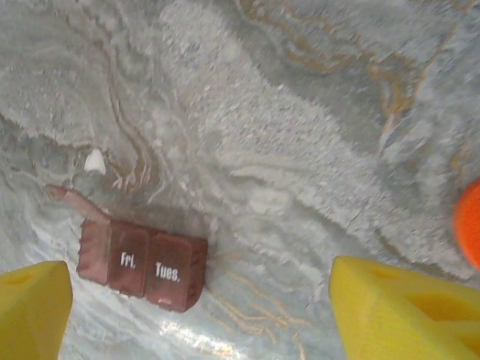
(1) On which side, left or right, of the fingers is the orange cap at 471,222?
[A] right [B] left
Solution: [A] right
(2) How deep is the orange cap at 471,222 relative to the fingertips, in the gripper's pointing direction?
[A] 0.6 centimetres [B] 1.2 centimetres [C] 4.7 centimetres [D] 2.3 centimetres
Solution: [C] 4.7 centimetres
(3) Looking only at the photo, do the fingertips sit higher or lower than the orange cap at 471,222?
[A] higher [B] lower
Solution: [B] lower
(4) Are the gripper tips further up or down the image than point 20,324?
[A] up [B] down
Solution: [A] up
